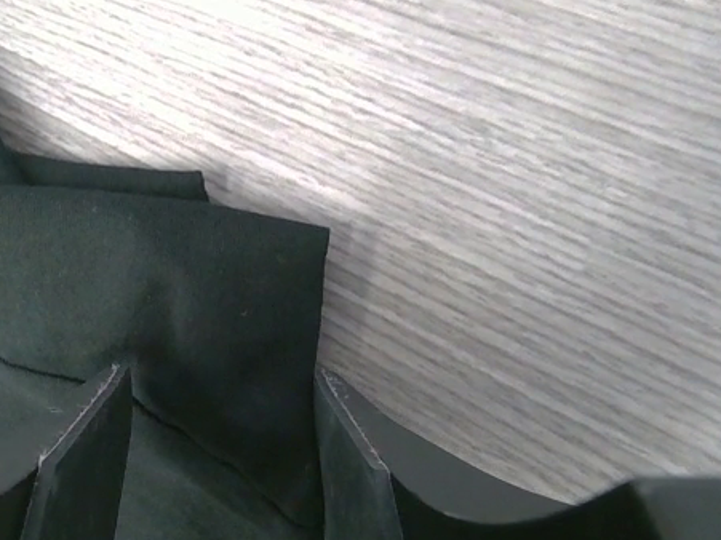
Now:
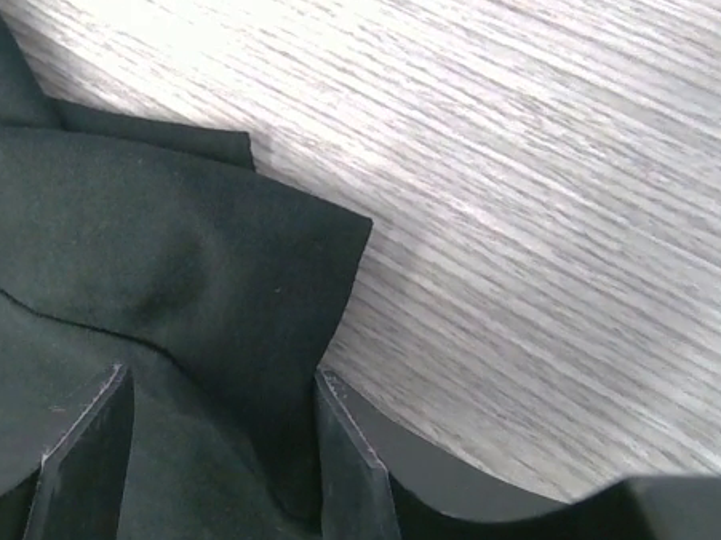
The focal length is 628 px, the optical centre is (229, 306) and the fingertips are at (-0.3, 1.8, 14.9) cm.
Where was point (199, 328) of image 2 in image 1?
[165, 367]
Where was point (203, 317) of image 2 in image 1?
[169, 354]
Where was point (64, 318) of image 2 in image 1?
[36, 368]
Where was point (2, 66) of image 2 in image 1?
out of view
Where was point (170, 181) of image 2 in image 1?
[125, 224]
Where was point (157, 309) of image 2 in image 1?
[121, 353]
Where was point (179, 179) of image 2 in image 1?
[134, 221]
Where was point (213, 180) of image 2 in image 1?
[168, 217]
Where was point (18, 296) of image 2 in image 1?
out of view
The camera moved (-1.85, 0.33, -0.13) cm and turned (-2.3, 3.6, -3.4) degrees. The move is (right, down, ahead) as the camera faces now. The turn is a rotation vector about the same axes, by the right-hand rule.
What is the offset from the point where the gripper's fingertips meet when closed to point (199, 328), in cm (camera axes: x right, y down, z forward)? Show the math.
Match in image 1: (165, 367)
Lens distortion: small
Corrected for the turn = (165, 367) rotated by (2.3, -3.6, 3.4) degrees = (122, 337)
Disparity in x = 122 − 199 = -77 px
Pixels from centre = 122 − 229 = -107 px
Depth = (focal length × move right − pixels from centre × move ahead) ÷ disparity = (628 × (-1.85) − (-107) × (-0.13)) ÷ (-77) = (-1161.8 − 13.91) ÷ (-77) = -1175.71 ÷ (-77) = 15.3 cm
Right of the camera = (x − centre x) × depth ÷ focal length = (199 − 229) × 15.3 ÷ 628 = -0.7 cm
Down from the camera = (y − centre y) × depth ÷ focal length = (328 − 306) × 15.3 ÷ 628 = 0.5 cm
From the fingertips = (right, down, depth) − fingertips = (-0.7, 0.5, 15.3) − (-0.3, 1.8, 14.9) = (-0.4, -1.3, 0.4) cm
Between the fingers? maybe
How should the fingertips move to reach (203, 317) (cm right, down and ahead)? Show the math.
Match in image 1: (169, 354)
Lens distortion: small
Corrected for the turn = (169, 354) rotated by (2.3, -3.6, 3.4) degrees = (127, 324)
Disparity in x = 127 − 203 = -76 px
Pixels from centre = 127 − 229 = -102 px
Depth = (focal length × move right − pixels from centre × move ahead) ÷ disparity = (628 × (-1.85) − (-102) × (-0.13)) ÷ (-76) = (-1161.8 − 13.26) ÷ (-76) = -1175.06 ÷ (-76) = 15.5 cm
Right of the camera = (x − centre x) × depth ÷ focal length = (203 − 229) × 15.5 ÷ 628 = -0.6 cm
Down from the camera = (y − centre y) × depth ÷ focal length = (317 − 306) × 15.5 ÷ 628 = 0.3 cm
From the fingertips = (right, down, depth) − fingertips = (-0.6, 0.3, 15.5) − (-0.3, 1.8, 14.9) = (-0.3, -1.5, 0.6) cm
Between the fingers? maybe
